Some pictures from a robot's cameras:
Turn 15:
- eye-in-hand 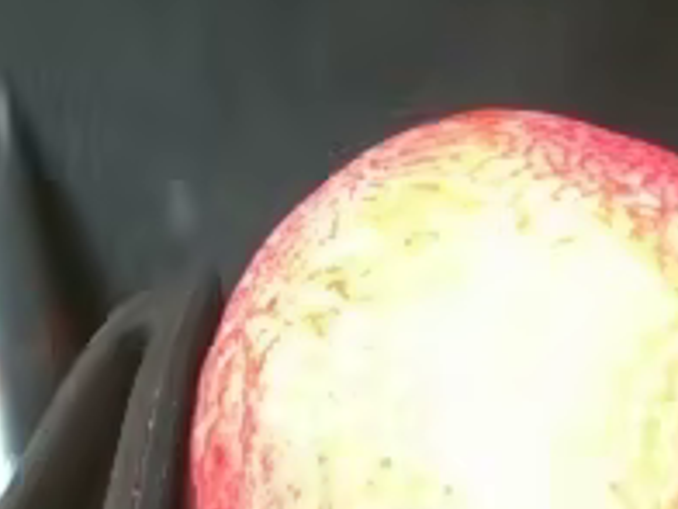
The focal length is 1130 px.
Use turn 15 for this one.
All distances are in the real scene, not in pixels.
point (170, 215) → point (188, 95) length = 2.2cm
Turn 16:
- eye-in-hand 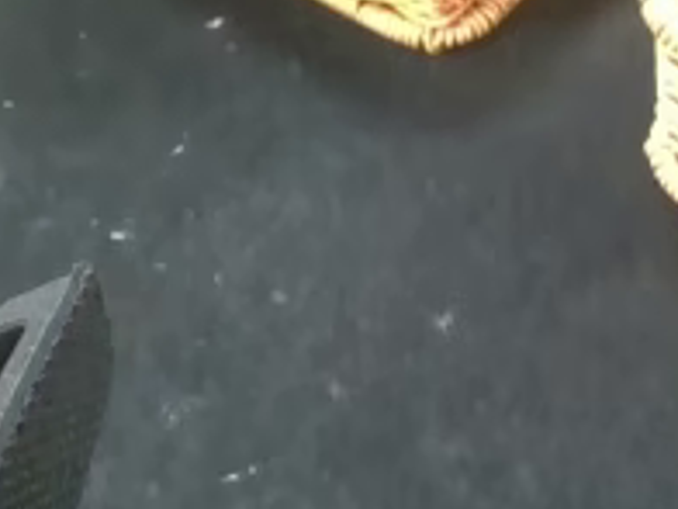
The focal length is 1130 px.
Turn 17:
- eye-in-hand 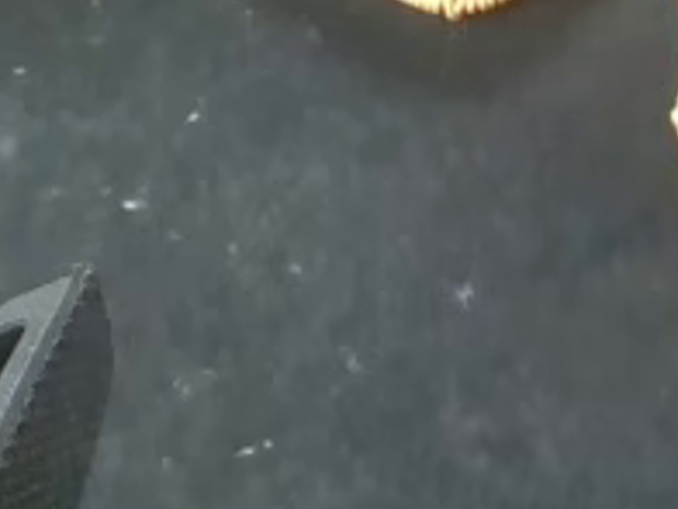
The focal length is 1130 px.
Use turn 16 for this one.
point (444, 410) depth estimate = 31.0cm
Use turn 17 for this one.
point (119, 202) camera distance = 37.3cm
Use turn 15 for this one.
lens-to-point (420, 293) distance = 9.8cm
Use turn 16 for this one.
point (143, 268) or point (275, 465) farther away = Point (143, 268)
